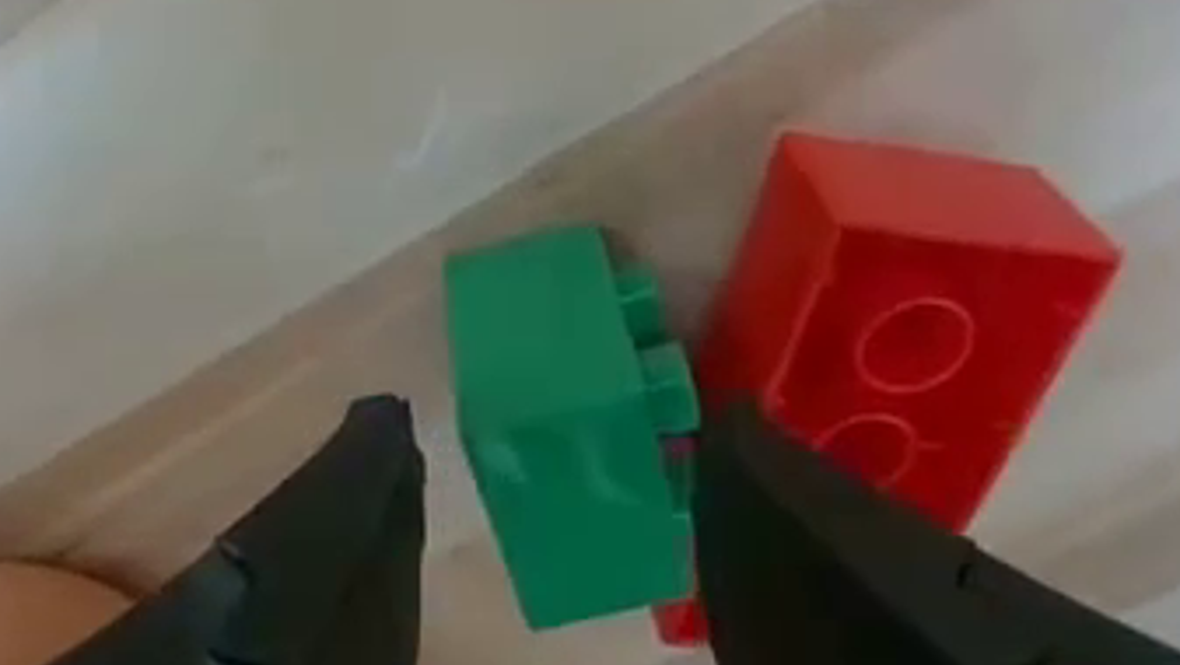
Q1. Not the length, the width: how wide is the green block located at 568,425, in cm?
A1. Approximately 2.3 cm

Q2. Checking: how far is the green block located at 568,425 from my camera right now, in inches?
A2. Approximately 4.3 in

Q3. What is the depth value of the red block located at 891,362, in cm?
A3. Approximately 12.2 cm

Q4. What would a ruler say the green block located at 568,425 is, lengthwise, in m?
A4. Approximately 0.044 m

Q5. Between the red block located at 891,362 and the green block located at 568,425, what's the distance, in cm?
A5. Approximately 3.8 cm

